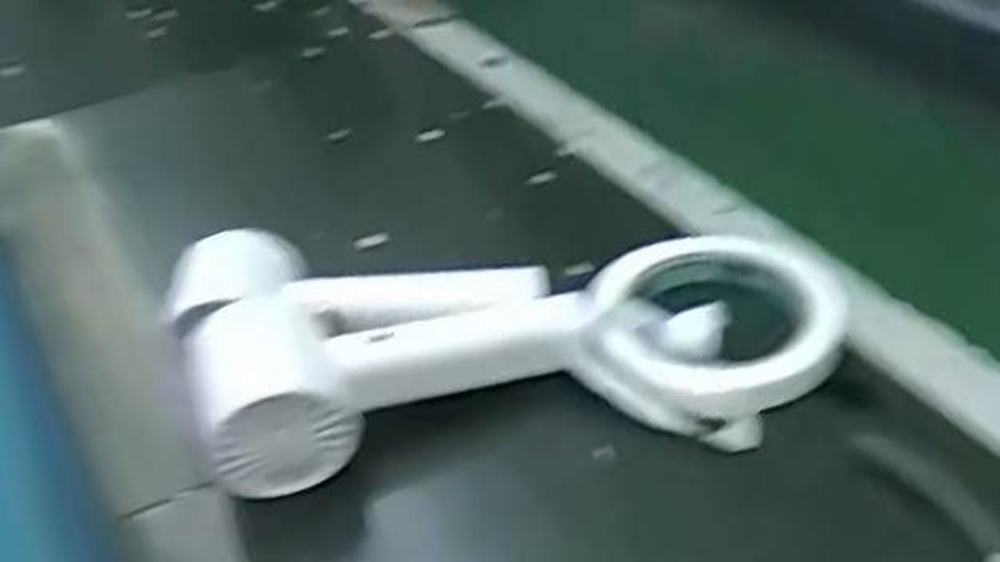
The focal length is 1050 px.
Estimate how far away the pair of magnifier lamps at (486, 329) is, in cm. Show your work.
Endpoints: (182, 353), (843, 353)
True size ≈ 26.8 cm
Size in the image = 843 - 182 = 661 px
Depth = focal length · true size / size in the image = 1050 · 26.8 / 661 = 42.6 cm
